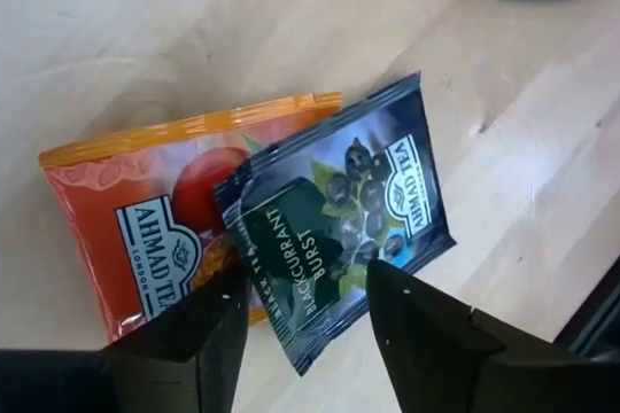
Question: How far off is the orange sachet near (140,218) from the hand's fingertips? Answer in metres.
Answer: 0.049

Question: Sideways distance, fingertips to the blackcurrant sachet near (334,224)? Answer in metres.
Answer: 0.010 to the right

